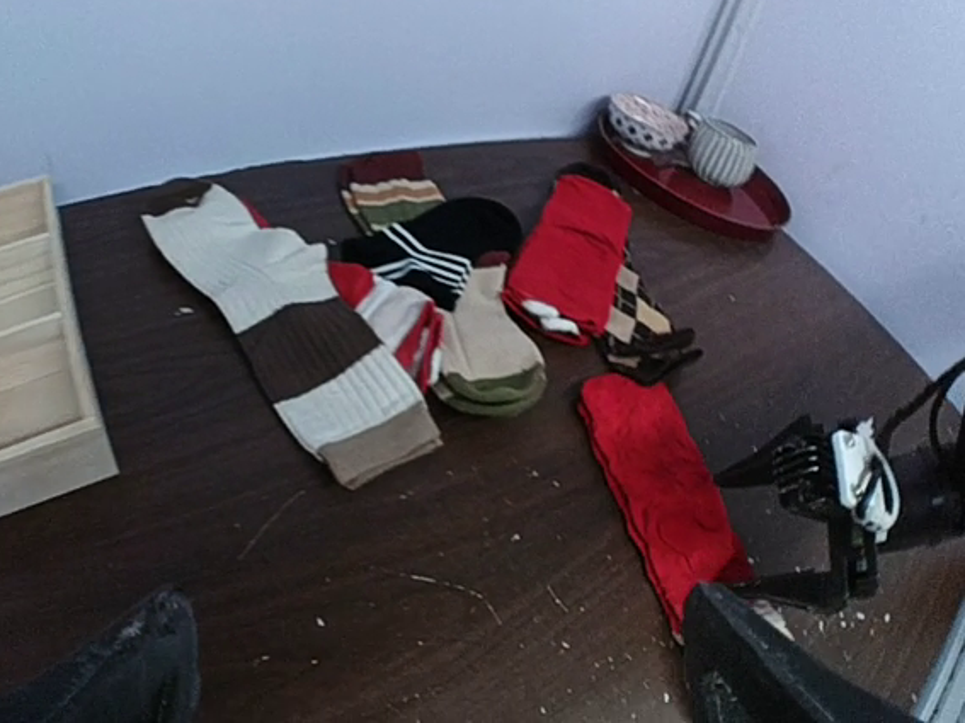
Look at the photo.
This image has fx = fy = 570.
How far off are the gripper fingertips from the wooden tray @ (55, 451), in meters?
About 0.248 m.
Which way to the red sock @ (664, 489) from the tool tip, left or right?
Right.
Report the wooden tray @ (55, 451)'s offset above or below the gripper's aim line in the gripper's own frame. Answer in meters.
Down by 0.073 m.
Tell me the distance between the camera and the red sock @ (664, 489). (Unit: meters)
About 0.352 m.
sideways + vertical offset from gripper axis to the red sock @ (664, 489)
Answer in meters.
Right by 0.148 m; down by 0.158 m.
